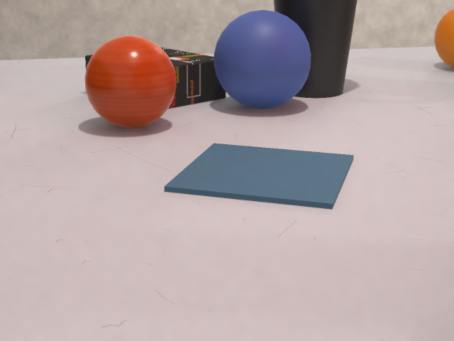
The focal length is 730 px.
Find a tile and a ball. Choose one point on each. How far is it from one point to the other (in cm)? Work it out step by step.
Tile: pixel (264, 175), depth ≈ 36.0 cm
Ball: pixel (262, 59), depth ≈ 47.4 cm
Difference in the image plane ≈ 7.5 cm
Depth difference = 47.4 − 36.0 = 11.4 cm
Distance = √(difference in the image plane² + depth difference²) = √(7.5² + 11.4²) = 13.6 cm
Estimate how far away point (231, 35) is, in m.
0.48
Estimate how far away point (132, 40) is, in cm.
43.7
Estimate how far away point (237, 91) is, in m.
0.49
